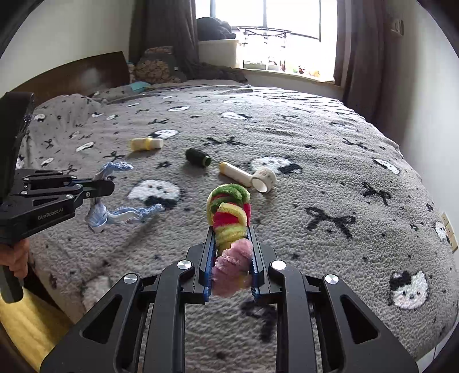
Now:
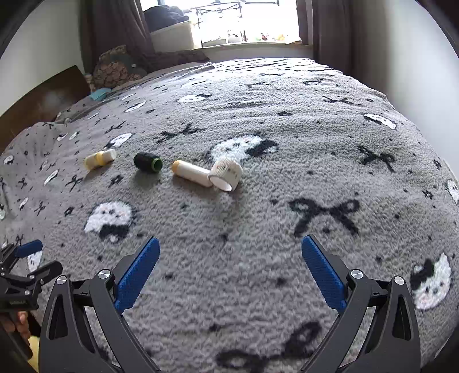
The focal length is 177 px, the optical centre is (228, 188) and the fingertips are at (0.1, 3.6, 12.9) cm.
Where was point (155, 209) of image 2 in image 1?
[203, 193]
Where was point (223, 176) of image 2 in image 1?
[264, 179]
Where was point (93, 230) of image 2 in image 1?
[138, 198]
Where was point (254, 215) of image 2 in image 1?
[280, 211]
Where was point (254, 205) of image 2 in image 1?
[280, 205]
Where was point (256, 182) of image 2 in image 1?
[284, 191]
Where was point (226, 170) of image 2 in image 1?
[266, 176]
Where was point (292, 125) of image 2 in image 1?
[315, 157]
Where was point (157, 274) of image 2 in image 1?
[203, 237]
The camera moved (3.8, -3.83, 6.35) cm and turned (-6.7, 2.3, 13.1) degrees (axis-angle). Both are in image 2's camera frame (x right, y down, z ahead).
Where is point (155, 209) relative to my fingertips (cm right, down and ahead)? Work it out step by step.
Same point in image 1: (203, 193)
Lens distortion: too large to triangulate
Depth ≈ 19.9 cm
Right of the camera ≈ -8.7 cm
Down from the camera ≈ 2.4 cm
Offset = (right, down, depth) − fingertips = (-8.7, 2.4, 19.9) − (0.1, 3.6, 12.9) = (-8.8, -1.2, 7.0) cm
If I closed now, would that point be between the fingertips? no
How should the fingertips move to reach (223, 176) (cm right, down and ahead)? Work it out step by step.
Same point in image 1: (264, 179)
Lens distortion: small
With the camera's turn undone = (264, 179) rotated by (6.7, -2.3, -13.1) degrees = (252, 151)
Parallax in x = 252 − 223 = 29 px
Pixels from centre = 252 − 228 = 24 px
Depth = (focal length × move right − pixels from centre × move ahead) / parallax = (177 × 3.8 − 24 × 6.35) / 29 = (672.6 − 152.4) / 29 = 520.2 / 29 = 17.9 cm
Right of the camera = (x − centre x) × depth / focal length = (223 − 228) × 17.9 / 177 = -0.5 cm
Down from the camera = (y − centre y) × depth / focal length = (176 − 188) × 17.9 / 177 = -1.2 cm
Offset = (right, down, depth) − fingertips = (-0.5, -1.2, 17.9) − (0.1, 3.6, 12.9) = (-0.6, -4.8, 5.0) cm
If I closed now, would that point be between the fingertips? no
